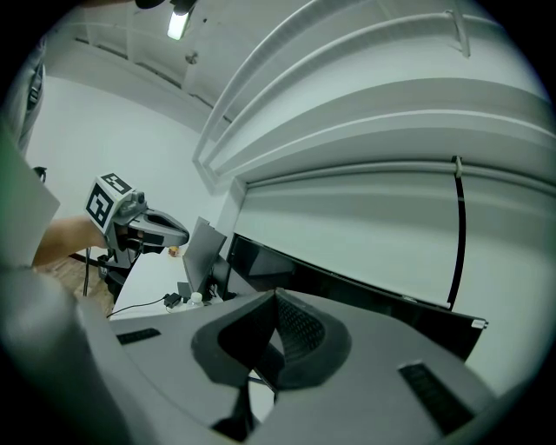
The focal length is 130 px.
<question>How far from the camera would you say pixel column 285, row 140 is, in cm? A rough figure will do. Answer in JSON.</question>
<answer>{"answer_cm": 91}</answer>
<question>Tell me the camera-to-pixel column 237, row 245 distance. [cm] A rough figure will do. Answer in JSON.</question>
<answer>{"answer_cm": 46}</answer>
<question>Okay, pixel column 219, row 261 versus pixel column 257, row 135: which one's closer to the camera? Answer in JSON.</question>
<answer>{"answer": "pixel column 219, row 261"}</answer>
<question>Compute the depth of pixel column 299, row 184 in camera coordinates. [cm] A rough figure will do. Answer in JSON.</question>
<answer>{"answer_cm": 96}</answer>
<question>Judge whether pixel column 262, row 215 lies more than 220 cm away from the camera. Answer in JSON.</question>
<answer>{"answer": false}</answer>
